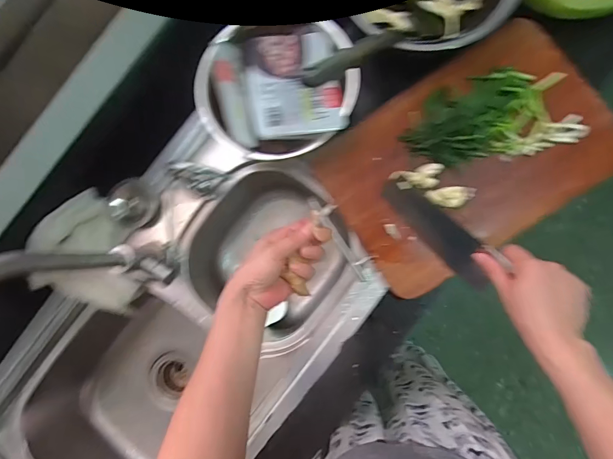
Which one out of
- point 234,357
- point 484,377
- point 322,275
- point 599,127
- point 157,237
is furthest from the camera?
point 484,377

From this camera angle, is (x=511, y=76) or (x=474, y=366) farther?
(x=474, y=366)

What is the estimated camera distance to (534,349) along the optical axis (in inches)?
15.62

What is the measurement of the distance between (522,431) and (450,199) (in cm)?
108.9

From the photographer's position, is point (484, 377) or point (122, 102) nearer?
point (122, 102)

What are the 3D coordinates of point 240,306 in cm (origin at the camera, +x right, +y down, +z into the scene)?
(-7.4, 8.7, 41.3)

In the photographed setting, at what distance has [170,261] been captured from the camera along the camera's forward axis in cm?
64.2

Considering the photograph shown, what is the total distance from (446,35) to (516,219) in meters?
0.277

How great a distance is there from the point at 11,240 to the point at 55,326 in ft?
0.564

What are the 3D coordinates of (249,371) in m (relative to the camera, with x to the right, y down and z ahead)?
(-0.061, 0.151, 0.388)

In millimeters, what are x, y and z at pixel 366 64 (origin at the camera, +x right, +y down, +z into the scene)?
(104, -286, 630)

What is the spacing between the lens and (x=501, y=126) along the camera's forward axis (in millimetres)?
535

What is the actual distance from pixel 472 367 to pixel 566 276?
3.303ft

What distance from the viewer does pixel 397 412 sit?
1.868 ft

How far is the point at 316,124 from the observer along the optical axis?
51.3cm

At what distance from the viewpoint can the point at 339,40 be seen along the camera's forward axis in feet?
1.740

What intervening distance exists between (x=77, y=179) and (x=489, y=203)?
26.21 inches

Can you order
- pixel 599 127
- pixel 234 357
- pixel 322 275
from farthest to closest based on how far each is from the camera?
pixel 322 275, pixel 599 127, pixel 234 357

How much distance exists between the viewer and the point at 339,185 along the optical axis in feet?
1.856

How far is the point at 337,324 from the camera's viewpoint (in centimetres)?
57.5

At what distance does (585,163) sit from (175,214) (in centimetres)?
63.5

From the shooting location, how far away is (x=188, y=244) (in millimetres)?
654

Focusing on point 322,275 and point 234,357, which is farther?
point 322,275
